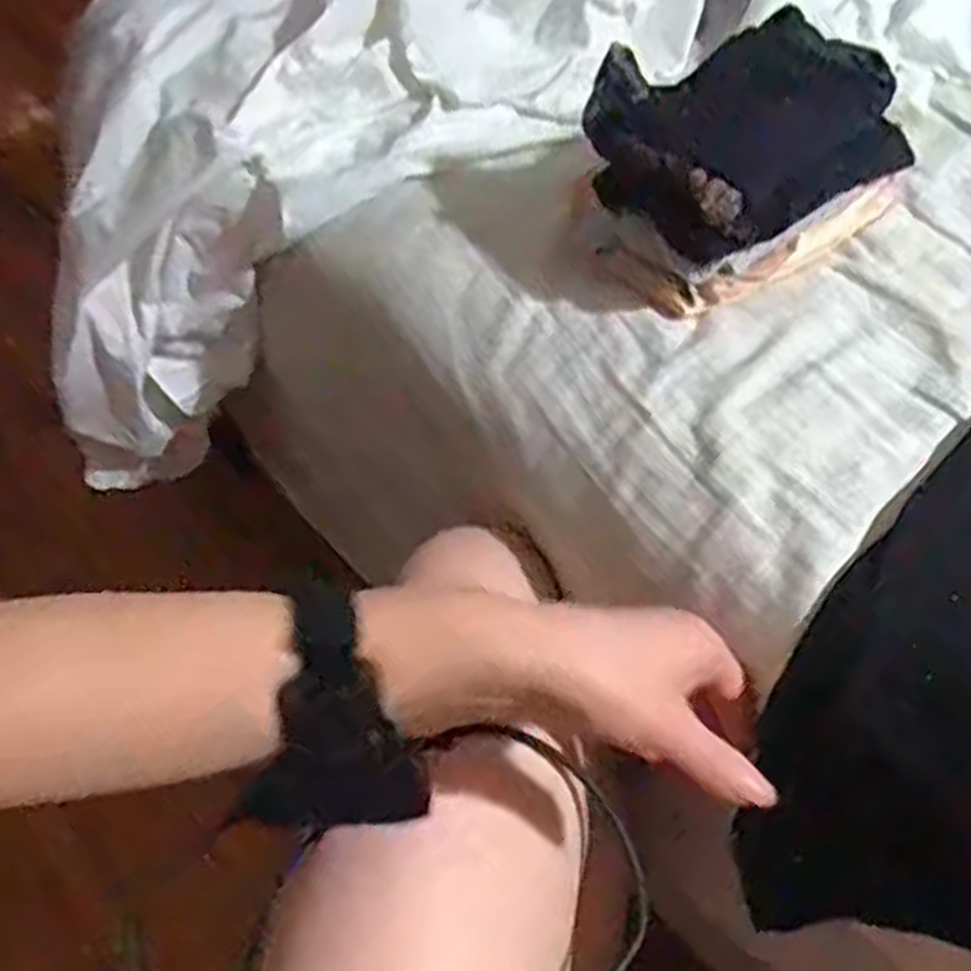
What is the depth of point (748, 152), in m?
0.489
